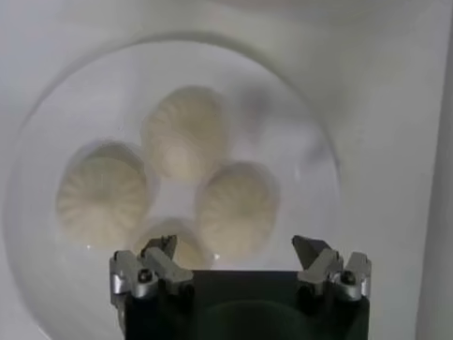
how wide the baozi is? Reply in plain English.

Probably around 8.4 centimetres.

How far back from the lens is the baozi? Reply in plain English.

I'd estimate 29.6 centimetres.

